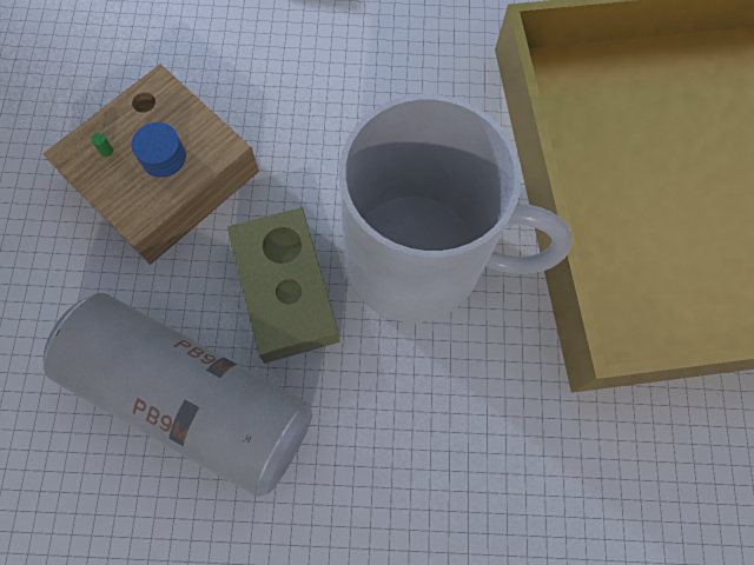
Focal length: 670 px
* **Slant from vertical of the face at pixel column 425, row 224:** 90°
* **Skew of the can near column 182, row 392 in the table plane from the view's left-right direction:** 28°
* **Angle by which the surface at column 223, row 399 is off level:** 13°
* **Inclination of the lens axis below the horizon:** 71°
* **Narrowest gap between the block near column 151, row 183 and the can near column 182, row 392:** 3 centimetres
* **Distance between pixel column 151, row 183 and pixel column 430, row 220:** 17 centimetres
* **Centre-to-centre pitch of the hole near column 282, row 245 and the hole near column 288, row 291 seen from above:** 3 centimetres
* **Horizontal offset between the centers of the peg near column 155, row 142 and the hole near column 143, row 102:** 4 centimetres
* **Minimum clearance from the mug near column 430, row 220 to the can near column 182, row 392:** 7 centimetres
